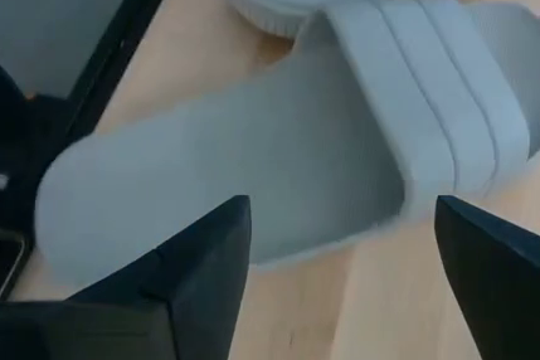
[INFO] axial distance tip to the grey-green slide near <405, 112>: 5.4 cm
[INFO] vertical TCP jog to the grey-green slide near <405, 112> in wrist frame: Up by 1.3 cm
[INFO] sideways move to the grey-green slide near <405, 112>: Right by 2.3 cm
